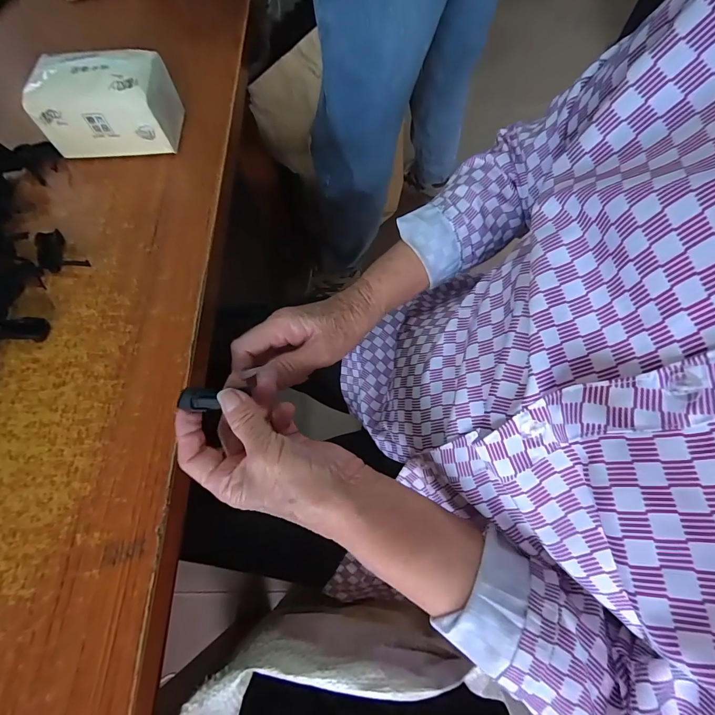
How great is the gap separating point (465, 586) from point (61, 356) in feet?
1.297

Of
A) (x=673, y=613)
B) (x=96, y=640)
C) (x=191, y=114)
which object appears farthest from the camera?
(x=191, y=114)

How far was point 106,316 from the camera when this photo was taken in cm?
36.4

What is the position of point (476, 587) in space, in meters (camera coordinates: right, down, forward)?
(0.072, 0.139, 0.221)

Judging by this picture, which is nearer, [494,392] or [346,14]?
[494,392]

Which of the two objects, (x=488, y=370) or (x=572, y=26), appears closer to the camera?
(x=488, y=370)

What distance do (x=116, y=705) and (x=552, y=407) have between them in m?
0.343

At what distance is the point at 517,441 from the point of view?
0.695 ft

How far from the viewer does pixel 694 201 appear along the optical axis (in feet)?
0.484

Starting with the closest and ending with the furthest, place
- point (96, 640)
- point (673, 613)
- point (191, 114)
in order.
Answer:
point (673, 613)
point (96, 640)
point (191, 114)

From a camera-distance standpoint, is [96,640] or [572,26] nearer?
[96,640]

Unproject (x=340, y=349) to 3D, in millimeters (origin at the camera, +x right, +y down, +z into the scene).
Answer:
(-14, -7, 307)

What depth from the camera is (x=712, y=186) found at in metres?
0.143

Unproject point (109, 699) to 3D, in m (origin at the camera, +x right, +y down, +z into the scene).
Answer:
(-0.169, 0.233, 0.249)

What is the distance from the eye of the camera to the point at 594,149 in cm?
20.5

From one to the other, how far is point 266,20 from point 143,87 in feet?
1.820

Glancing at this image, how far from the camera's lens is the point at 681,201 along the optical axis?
0.498ft

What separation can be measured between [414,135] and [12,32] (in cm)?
73.7

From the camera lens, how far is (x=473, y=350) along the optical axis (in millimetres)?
273

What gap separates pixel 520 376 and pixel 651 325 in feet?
0.228

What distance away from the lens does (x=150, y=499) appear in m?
0.299

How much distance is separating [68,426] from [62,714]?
0.202 m

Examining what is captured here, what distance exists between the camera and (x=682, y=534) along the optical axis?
5.87 inches
